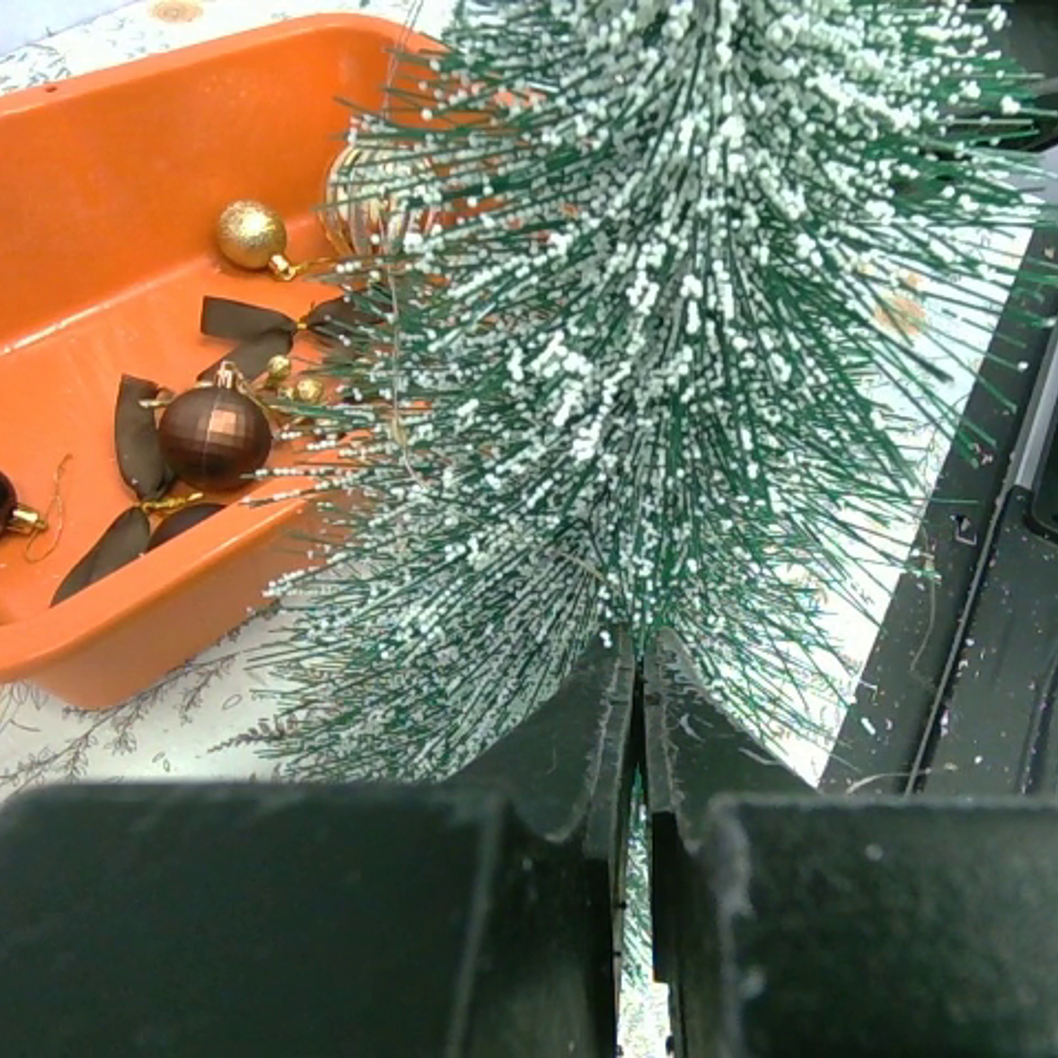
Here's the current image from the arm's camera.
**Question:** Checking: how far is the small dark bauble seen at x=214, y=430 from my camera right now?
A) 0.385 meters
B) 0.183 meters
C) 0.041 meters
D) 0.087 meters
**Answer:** A)

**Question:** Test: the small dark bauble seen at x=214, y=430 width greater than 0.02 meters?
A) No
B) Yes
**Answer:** B)

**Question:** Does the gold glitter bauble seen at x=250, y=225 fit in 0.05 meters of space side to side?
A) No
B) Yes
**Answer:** B)

